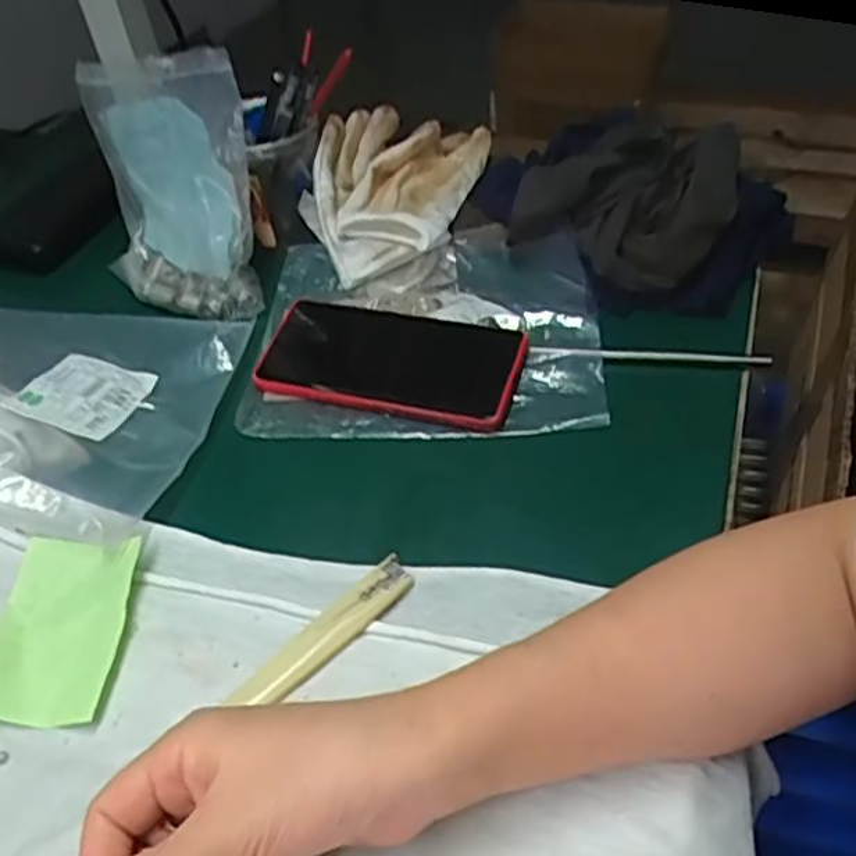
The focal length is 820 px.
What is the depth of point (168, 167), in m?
0.567
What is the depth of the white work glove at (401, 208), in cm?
63.2
